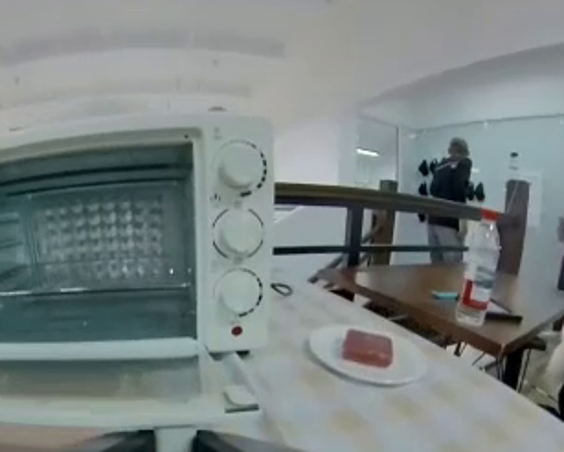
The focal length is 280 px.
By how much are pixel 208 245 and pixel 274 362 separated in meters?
0.165

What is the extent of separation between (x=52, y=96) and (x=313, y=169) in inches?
185.96

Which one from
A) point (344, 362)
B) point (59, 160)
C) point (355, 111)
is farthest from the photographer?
point (355, 111)

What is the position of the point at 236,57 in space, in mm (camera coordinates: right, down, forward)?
(-584, -2791, 4455)

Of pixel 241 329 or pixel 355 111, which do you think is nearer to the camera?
pixel 241 329

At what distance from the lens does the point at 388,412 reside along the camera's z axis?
235mm

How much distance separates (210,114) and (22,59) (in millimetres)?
4961

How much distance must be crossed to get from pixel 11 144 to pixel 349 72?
3814 millimetres

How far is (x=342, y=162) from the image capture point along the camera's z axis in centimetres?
413.4

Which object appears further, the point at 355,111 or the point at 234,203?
the point at 355,111

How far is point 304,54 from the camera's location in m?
4.160

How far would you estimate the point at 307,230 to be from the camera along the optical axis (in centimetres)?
288.7

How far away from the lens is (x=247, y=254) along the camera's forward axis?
28.1 centimetres

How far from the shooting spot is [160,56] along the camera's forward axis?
156.41 inches

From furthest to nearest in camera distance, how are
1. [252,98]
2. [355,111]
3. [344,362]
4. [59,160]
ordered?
[252,98]
[355,111]
[344,362]
[59,160]

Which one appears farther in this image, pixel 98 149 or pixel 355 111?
pixel 355 111

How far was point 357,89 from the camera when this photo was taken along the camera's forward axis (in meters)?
3.337

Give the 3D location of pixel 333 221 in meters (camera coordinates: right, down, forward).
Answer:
(0.530, -0.052, 3.037)

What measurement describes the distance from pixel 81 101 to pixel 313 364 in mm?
6069

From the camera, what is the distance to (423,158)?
463.9 centimetres

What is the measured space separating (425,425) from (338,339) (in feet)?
0.571

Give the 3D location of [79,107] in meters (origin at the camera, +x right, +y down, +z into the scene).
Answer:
(-3.692, -2.609, 4.481)

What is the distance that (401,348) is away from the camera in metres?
0.371
